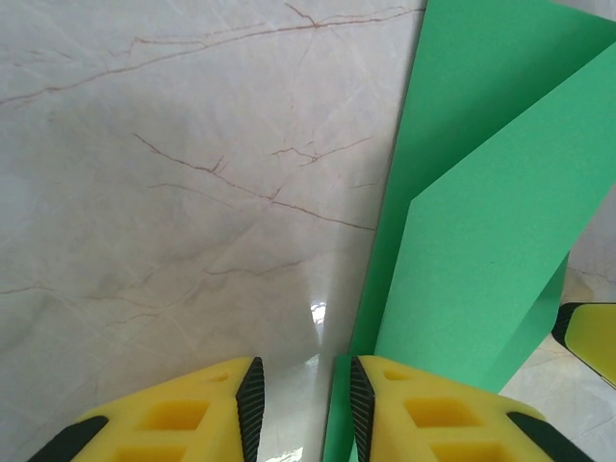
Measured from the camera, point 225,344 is 8.8cm away.
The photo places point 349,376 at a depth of 10.5cm.
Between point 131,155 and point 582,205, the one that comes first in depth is point 131,155.
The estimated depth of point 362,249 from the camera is 10.1cm.
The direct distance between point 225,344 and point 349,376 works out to 3.8cm.
